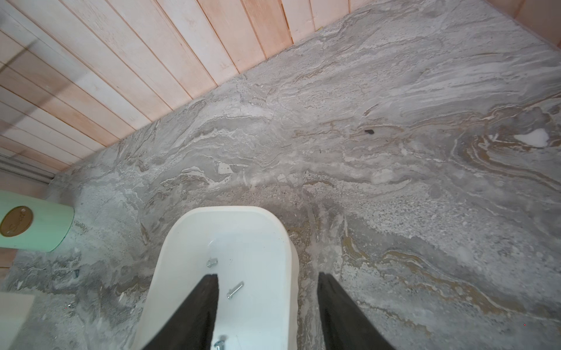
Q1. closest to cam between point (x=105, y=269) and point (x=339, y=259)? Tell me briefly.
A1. The closer one is point (x=339, y=259).

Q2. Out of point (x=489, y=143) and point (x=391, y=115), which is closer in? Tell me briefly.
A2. That's point (x=489, y=143).

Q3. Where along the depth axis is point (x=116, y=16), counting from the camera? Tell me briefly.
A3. The camera is 375 mm from point (x=116, y=16).

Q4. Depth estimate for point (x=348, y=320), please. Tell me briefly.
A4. Around 64 mm.

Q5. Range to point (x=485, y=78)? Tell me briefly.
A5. Approximately 230 mm.

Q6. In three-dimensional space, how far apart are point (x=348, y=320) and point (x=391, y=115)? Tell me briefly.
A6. About 265 mm apart.

